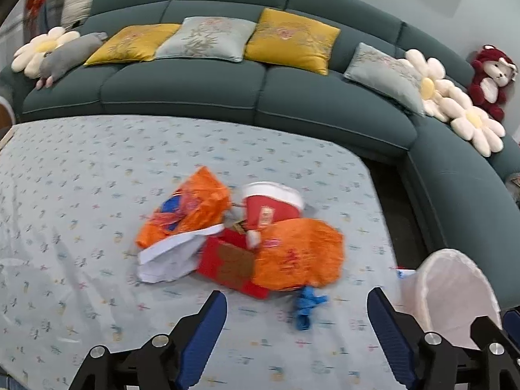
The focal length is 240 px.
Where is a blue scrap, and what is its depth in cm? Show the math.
Location: (308, 308)
Edge pixels: (294, 324), (314, 291)
Apparent span = √((314 − 294)² + (324 − 291)²) = 39 px
Physical span ≈ 4.8 cm
Distance = focal length × physical span / apparent span = 240 × 4.8 / 39 = 29.5 cm
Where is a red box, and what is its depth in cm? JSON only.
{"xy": [226, 265], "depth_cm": 26.3}
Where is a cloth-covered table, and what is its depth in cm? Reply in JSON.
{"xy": [100, 192], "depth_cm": 29.5}
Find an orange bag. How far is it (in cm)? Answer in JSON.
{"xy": [298, 255], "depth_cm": 27.2}
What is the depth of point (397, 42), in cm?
107.7
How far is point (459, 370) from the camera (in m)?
0.062
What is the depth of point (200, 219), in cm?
30.7
